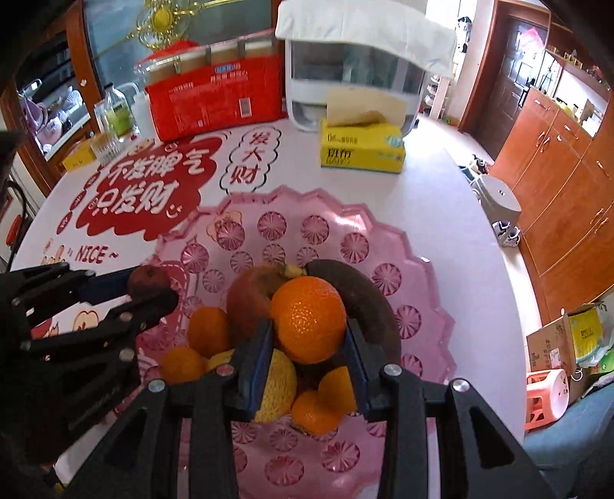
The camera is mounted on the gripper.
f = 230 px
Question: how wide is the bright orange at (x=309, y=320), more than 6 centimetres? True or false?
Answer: false

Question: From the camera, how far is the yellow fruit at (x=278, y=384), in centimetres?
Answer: 13 centimetres

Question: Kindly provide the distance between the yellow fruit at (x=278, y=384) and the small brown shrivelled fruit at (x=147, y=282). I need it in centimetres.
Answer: 11 centimetres

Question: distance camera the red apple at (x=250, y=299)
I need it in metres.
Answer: 0.17 metres

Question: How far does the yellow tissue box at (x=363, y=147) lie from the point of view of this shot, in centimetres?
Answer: 31 centimetres

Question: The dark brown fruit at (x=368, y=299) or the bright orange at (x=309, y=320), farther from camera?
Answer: the dark brown fruit

